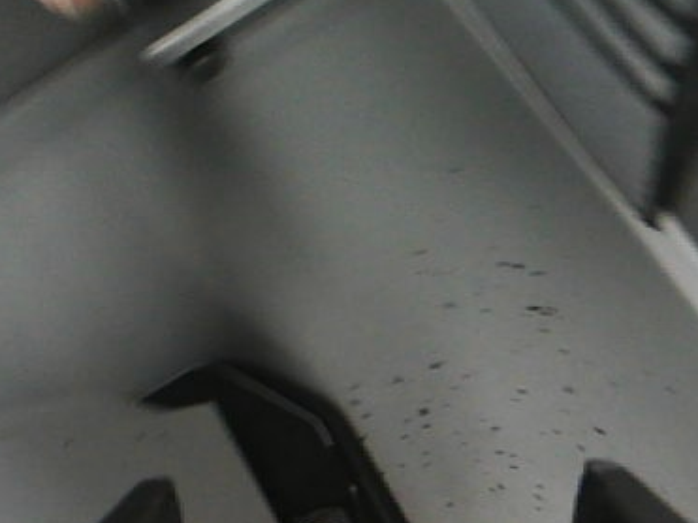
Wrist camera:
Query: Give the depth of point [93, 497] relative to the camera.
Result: Roughly 0.673 m
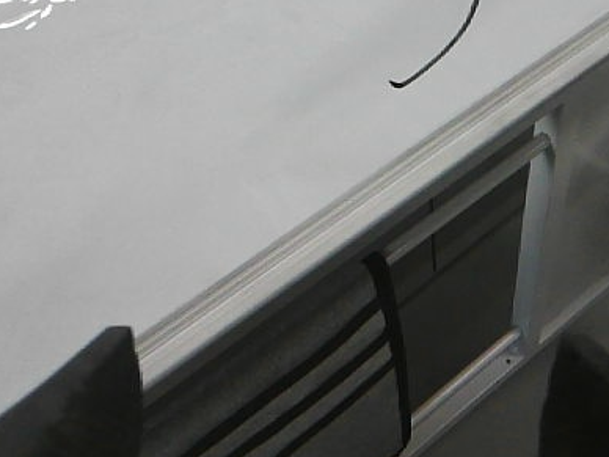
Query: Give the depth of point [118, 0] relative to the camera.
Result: Roughly 0.272 m
